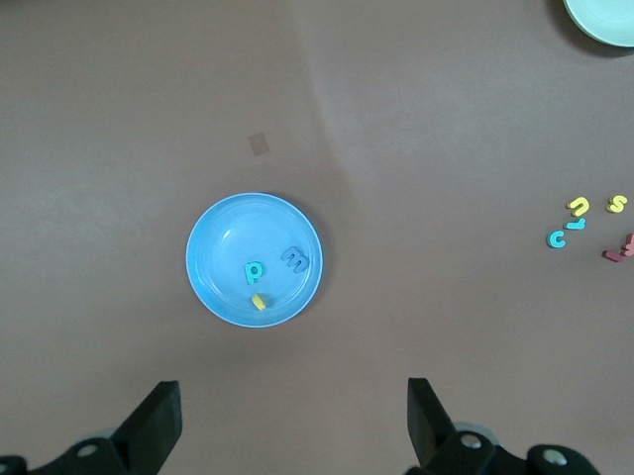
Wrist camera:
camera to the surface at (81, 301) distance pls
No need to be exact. roughly 0.59 m
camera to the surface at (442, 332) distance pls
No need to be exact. roughly 0.59 m
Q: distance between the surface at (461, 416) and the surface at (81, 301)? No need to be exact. roughly 0.62 m
